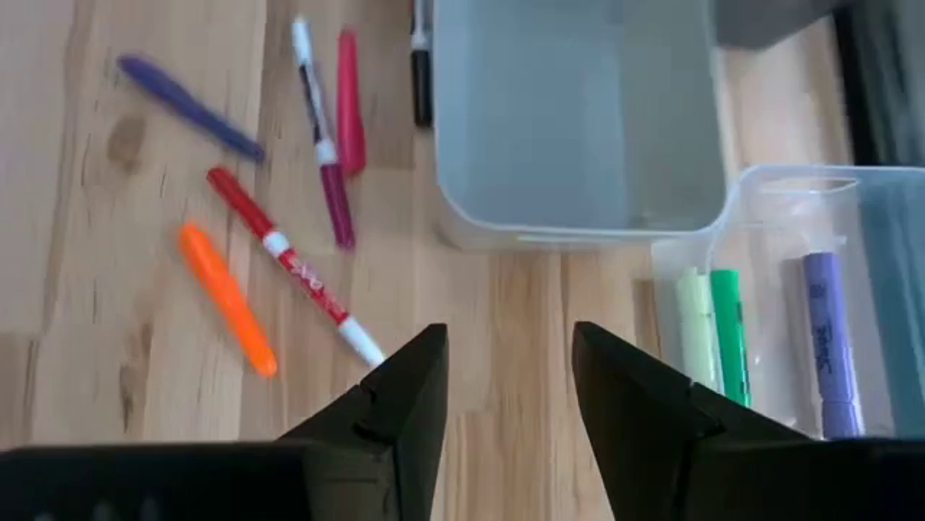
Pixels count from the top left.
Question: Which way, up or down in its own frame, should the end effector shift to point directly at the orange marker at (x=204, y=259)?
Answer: down

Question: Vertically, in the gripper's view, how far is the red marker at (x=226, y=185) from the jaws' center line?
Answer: up: 0.008 m

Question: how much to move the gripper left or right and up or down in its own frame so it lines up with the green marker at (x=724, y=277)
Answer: right: 0.139 m / down: 0.050 m

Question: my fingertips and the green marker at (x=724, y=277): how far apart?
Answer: around 0.219 m

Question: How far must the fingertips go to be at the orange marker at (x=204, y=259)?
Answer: around 0.193 m

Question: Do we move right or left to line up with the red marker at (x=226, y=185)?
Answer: left

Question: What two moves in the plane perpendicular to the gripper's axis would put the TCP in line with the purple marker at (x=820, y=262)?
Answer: right: 0.211 m / down: 0.049 m

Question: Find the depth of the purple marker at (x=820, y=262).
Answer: around 0.297 m

